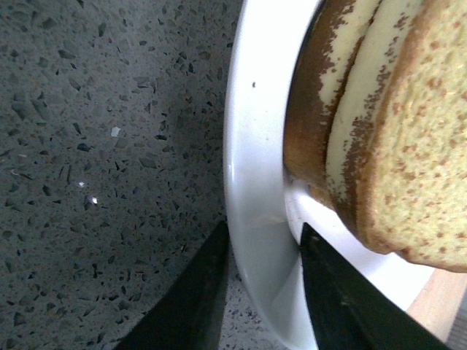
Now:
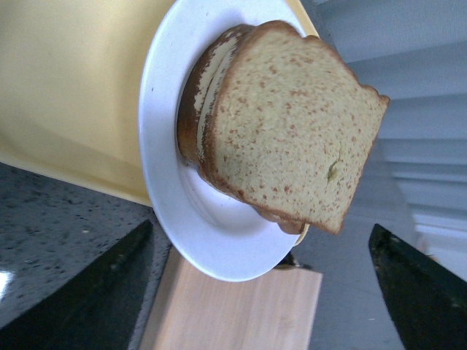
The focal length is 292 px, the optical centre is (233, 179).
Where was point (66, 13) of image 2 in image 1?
out of view
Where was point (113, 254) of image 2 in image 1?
on the gripper
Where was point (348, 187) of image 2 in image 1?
out of view
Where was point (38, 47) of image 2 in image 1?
out of view
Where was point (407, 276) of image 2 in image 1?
on the gripper
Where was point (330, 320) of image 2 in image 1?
out of view
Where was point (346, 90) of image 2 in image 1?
out of view
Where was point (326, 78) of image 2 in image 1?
out of view
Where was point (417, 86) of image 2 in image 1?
out of view
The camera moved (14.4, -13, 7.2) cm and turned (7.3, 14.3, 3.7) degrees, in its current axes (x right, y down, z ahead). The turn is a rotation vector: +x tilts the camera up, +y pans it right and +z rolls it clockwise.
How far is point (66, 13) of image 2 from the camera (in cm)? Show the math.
In image 1: out of view, so can't triangulate
Depth ~ 12.9 cm
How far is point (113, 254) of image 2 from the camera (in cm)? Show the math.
In image 1: it moves with the camera, so can't triangulate
Depth ~ 8.1 cm
